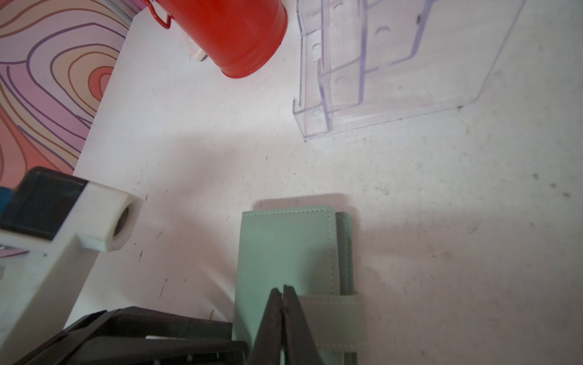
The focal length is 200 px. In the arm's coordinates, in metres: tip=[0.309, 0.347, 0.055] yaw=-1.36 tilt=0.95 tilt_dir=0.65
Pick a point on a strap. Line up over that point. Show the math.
Strap: pixel (335, 313)
Going straight down, the gripper lands at: (299, 293)
Error right in the picture ≈ 0.020 m
Error up in the picture ≈ -0.006 m
Picture right, in the arm's axes = (cos(yaw), sin(yaw)) = (cos(-1.36), sin(-1.36)) = (0.209, -0.978)
Picture up, in the arm's axes = (-sin(yaw), cos(yaw)) = (0.978, 0.209)
Move = error right · picture right + error up · picture up = 0.020 · (0.209, -0.978) + (-0.006) · (0.978, 0.209) = (-0.002, -0.021) m
New position = tip + move = (0.309, 0.347) + (-0.002, -0.021) = (0.307, 0.326) m
Distance to move = √((-0.002)² + (-0.021)²) = 0.021 m
Already lined up (within 0.02 m)? 0.021 ≥ 0.02, so no
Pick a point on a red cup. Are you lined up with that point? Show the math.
Red cup: pixel (237, 29)
Going straight down, the gripper lands at: (299, 293)
Error right in the picture ≈ -0.037 m
Error up in the picture ≈ 0.193 m
Picture right, in the arm's axes = (cos(yaw), sin(yaw)) = (cos(-1.36), sin(-1.36)) = (0.209, -0.978)
Picture up, in the arm's axes = (-sin(yaw), cos(yaw)) = (0.978, 0.209)
Move = error right · picture right + error up · picture up = -0.037 · (0.209, -0.978) + 0.193 · (0.978, 0.209) = (0.181, 0.077) m
New position = tip + move = (0.309, 0.347) + (0.181, 0.077) = (0.490, 0.424) m
Distance to move = √(0.181² + 0.077²) = 0.197 m
Lined up (within 0.02 m)? 0.197 ≥ 0.02, so no
